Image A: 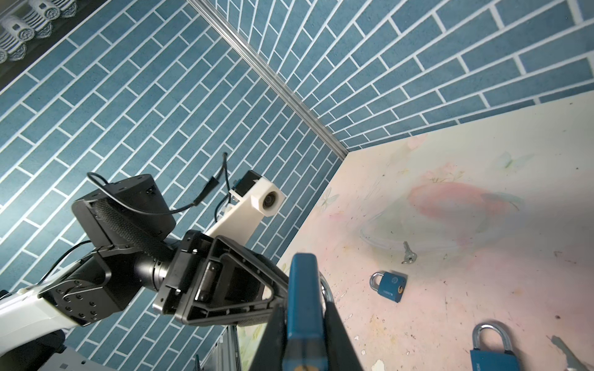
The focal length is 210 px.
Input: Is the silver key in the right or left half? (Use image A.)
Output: Right.
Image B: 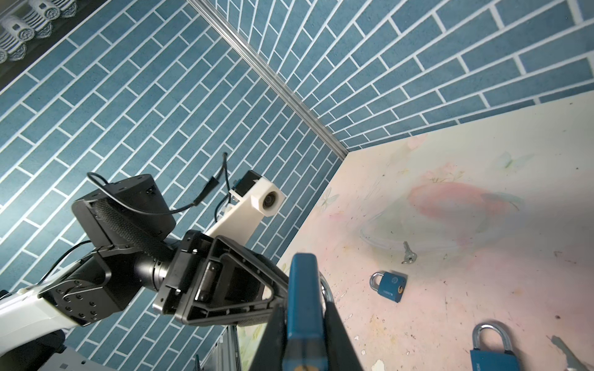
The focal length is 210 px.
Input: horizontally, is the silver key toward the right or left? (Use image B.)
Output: Right.
